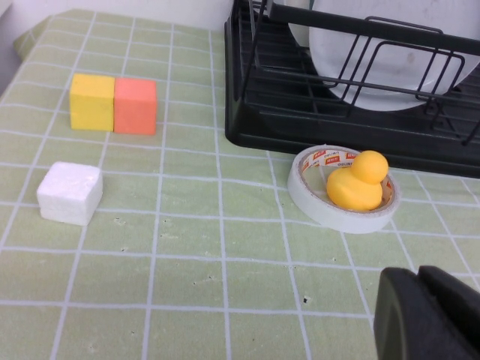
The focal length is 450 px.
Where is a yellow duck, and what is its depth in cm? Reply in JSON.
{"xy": [354, 187], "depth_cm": 39.0}
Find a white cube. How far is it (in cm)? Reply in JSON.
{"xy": [70, 189], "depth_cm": 32.3}
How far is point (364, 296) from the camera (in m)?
0.333
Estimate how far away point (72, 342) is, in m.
0.268
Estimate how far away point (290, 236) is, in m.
0.367
